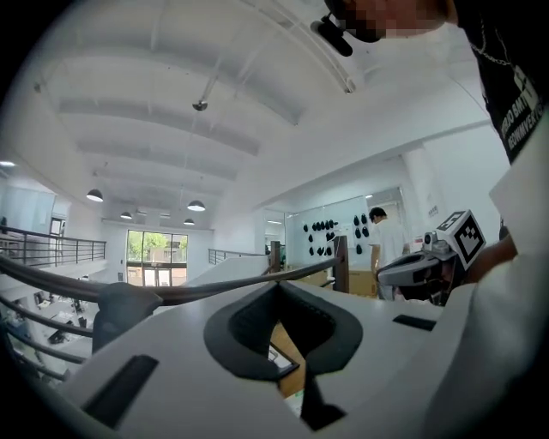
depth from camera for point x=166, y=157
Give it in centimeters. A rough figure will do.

Its depth is about 283 centimeters.

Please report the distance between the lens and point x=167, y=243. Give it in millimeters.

Close to 4857 millimeters.

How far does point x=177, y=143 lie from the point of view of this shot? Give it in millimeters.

About 2532 millimeters from the camera.

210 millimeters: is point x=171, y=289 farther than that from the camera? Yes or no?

yes

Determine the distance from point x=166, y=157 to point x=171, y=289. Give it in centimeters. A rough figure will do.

That's roughly 415 centimeters.

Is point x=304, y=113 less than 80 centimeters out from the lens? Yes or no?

no

